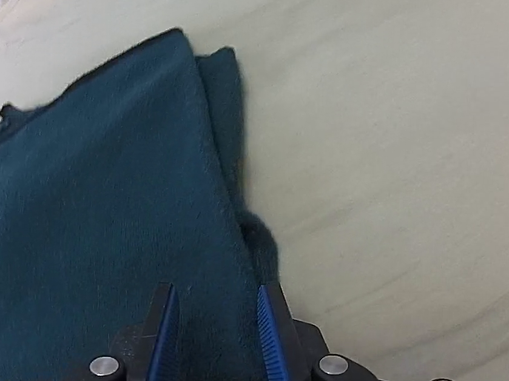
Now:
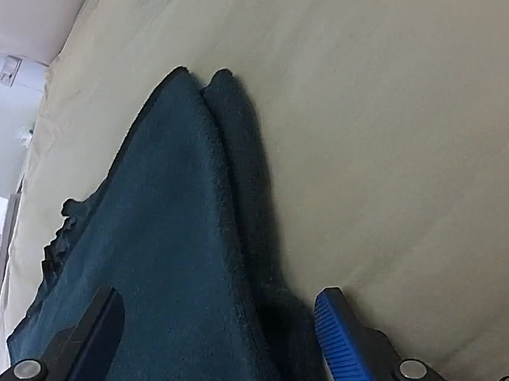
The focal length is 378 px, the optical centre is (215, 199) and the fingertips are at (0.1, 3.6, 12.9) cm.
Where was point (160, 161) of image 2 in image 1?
[134, 94]
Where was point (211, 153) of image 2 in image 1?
[198, 104]
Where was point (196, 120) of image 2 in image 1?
[185, 76]
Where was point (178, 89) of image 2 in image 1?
[173, 47]
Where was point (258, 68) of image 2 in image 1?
[260, 60]
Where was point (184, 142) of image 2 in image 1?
[166, 88]
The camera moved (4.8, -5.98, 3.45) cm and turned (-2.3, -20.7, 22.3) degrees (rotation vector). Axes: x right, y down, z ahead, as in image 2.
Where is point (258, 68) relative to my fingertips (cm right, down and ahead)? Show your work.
In image 1: (260, 60)
Lens distortion: small
Corrected for the turn = (260, 60) rotated by (2.3, 20.7, -22.3) degrees = (341, -6)
Shift in x = 341 - 258 = 83 px
Pixels from centre = 341 - 215 = 126 px
Depth = (focal length * move right - pixels from centre * move ahead) / shift = (378 * 4.8 - 126 * 3.45) / 83 = (1814.4 - 434.7) / 83 = 1379.7 / 83 = 16.6 cm
Right of the camera ~ 2.0 cm
Down from the camera ~ -6.0 cm
Offset = (right, down, depth) - fingertips = (2.0, -6.0, 16.6) - (0.1, 3.6, 12.9) = (1.9, -9.6, 3.7) cm
Between the fingers? no
